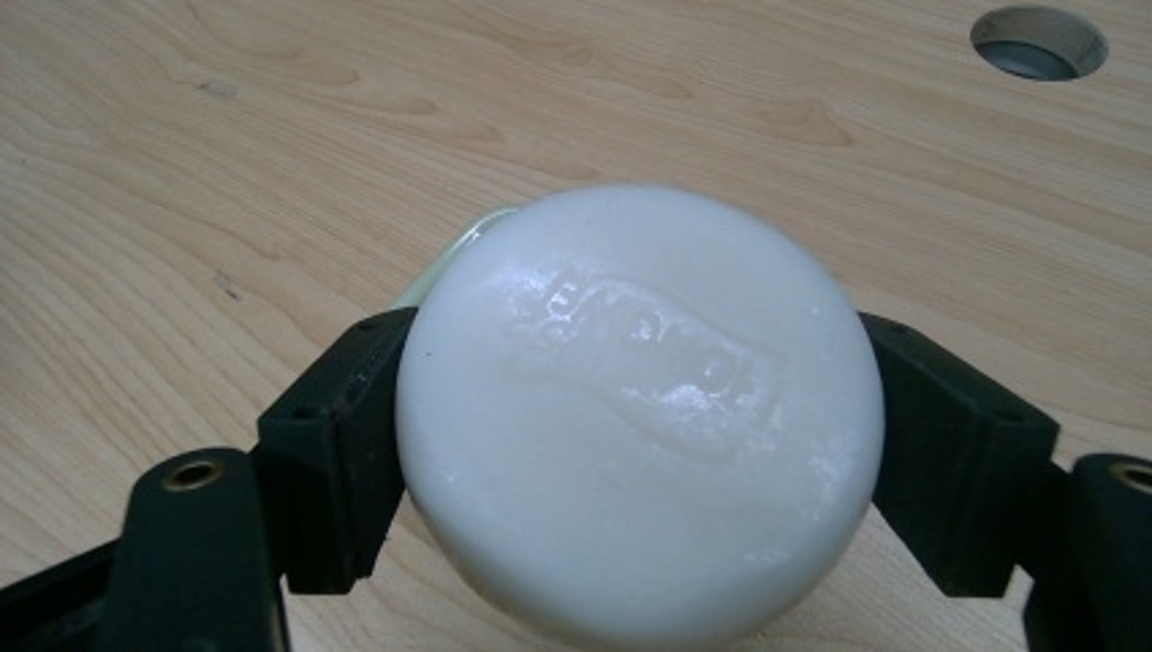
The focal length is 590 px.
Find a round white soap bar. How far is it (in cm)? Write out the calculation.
Position in the image: (642, 403)
Edges: (398, 417), (881, 417)
Span in the image = 881 − 398 = 483 px
True span ≈ 6.2 cm
Depth = focal length × true span / span in the image = 590 × 6.2 / 483 = 7.6 cm
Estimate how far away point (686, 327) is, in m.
0.08
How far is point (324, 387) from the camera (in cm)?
7.3
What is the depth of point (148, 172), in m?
0.26
